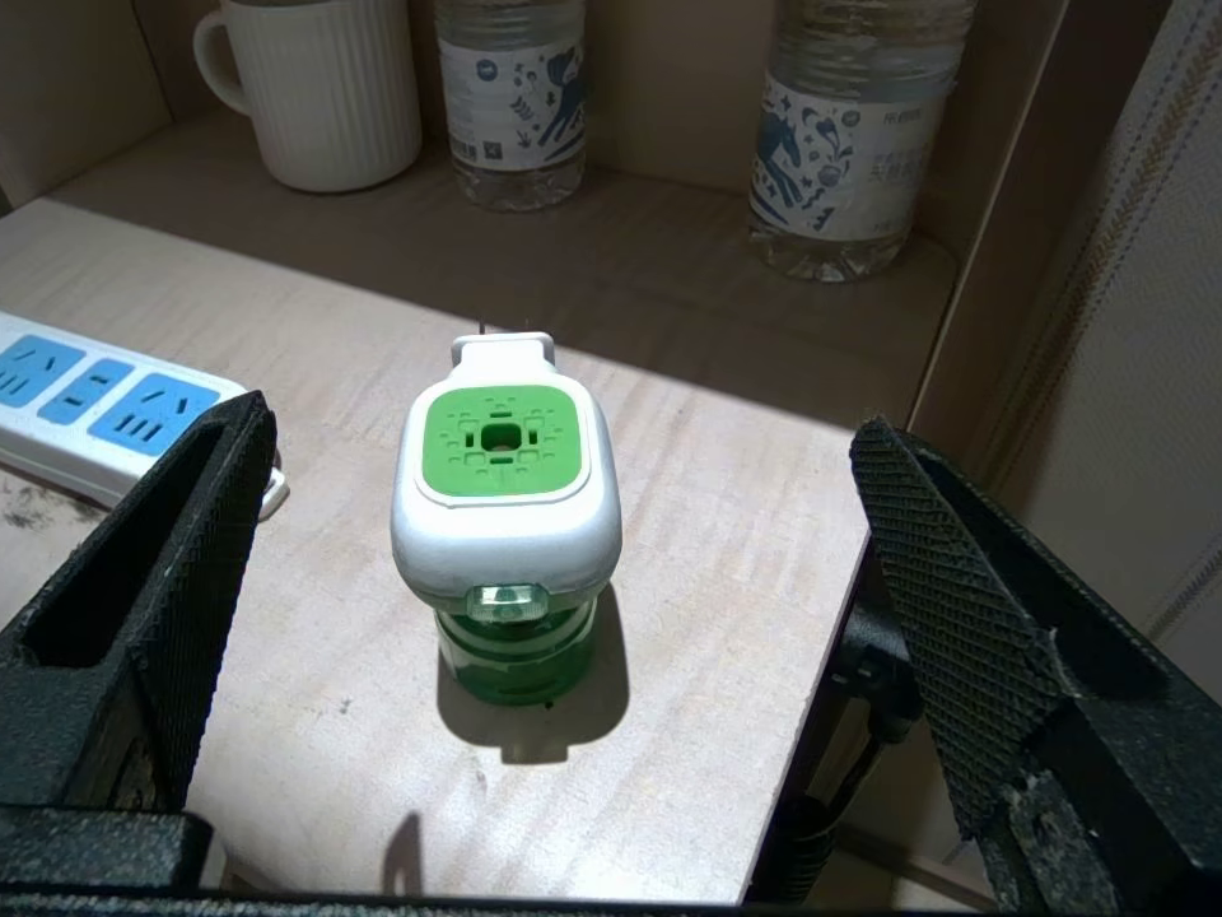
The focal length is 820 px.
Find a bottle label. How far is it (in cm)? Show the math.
Position in the image: (513, 91)
Edge pixels: (447, 108), (583, 103)
Size in the image = √((583 − 447)² + (108 − 103)²) = 136 px
Real size ≈ 6.6 cm
Depth = focal length × real size ÷ size in the image = 820 × 6.6 ÷ 136 = 39.8 cm
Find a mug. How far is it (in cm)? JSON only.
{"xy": [321, 91], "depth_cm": 41.6}
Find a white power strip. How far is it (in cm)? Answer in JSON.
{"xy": [66, 405], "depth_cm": 29.5}
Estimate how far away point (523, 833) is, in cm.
20.9
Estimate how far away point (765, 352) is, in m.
0.33
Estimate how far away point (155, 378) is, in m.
0.30
